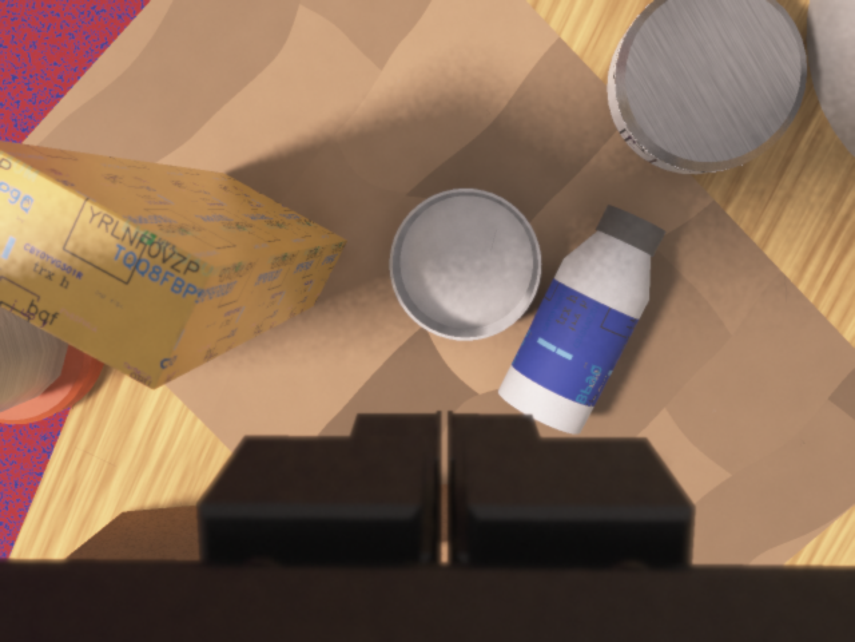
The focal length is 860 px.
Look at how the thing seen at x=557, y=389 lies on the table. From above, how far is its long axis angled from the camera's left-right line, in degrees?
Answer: 65
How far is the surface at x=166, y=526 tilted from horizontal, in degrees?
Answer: 90
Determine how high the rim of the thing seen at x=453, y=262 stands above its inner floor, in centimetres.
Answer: 2.0
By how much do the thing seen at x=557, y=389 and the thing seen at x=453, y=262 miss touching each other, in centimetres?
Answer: 0.5
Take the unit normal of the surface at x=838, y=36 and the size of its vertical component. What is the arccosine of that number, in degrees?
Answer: 87
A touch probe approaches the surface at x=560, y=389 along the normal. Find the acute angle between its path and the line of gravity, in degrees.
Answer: 3
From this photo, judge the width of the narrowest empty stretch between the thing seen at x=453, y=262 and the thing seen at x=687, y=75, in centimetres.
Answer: 6.1
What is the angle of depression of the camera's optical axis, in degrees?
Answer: 82
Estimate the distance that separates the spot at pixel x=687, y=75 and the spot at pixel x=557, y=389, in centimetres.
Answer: 15.3
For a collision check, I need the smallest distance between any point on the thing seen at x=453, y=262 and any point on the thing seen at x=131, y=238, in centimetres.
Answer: 2.6
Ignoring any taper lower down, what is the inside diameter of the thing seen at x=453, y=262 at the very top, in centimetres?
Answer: 7.0
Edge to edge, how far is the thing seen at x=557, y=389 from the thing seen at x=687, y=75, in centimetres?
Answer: 2.8
